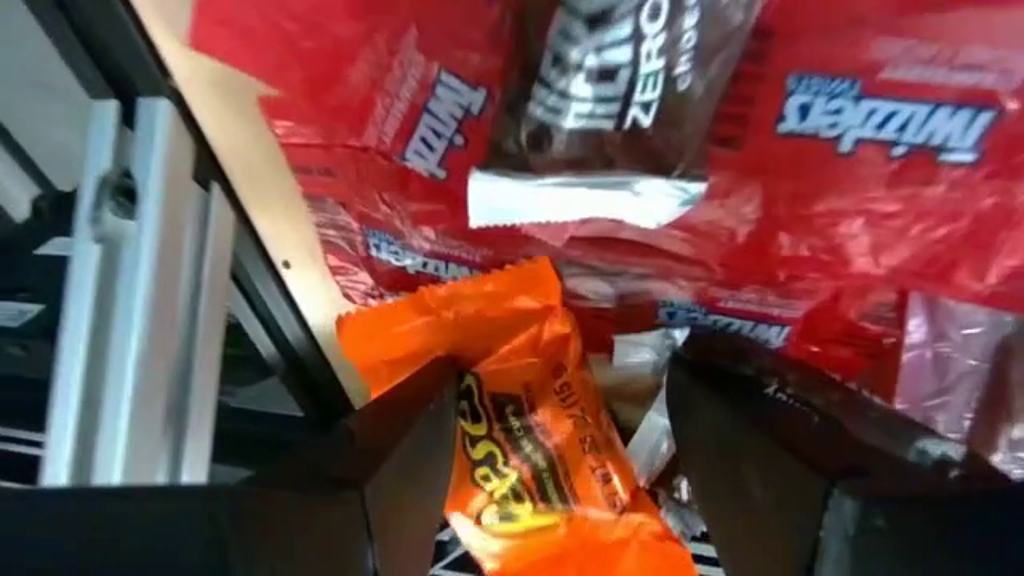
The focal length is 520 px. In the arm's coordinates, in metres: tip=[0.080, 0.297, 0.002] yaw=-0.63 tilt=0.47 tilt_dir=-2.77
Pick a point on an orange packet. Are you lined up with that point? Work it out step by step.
Orange packet: at (528, 432)
Where the gripper would land: (572, 376)
Gap right in the picture ≈ -0.006 m
Gap up in the picture ≈ 0.001 m
Picture right, in the arm's axes = (cos(yaw), sin(yaw)) = (cos(-0.63), sin(-0.63)) = (0.808, -0.589)
Picture up, in the arm's axes = (-sin(yaw), cos(yaw)) = (0.589, 0.808)
Move = gap right × picture right + gap up × picture up = -0.006 × (0.808, -0.589) + 0.001 × (0.589, 0.808) = (-0.004, 0.004) m
Target = tip + move = (0.080, 0.297) + (-0.004, 0.004) = (0.076, 0.301) m
Distance to move = √((-0.004)² + 0.004²) = 0.006 m
Lined up (within 0.02 m)? 0.006 < 0.02, so yes
